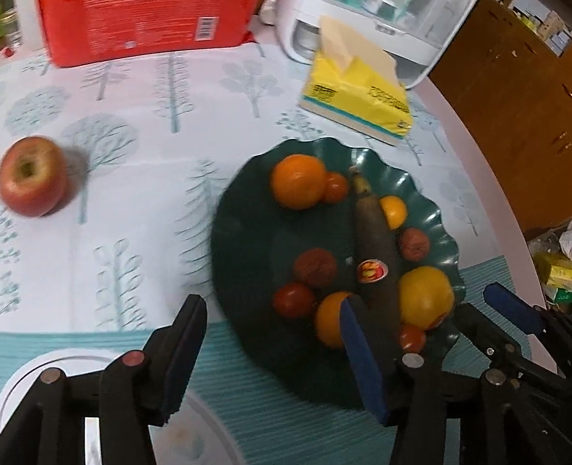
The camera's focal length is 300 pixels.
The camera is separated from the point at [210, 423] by 167 millimeters.
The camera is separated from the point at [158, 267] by 204 millimeters.
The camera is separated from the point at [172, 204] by 230 millimeters.
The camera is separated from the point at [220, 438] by 163 millimeters.
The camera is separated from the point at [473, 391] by 67 millimeters.
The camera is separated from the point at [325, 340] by 192 millimeters.
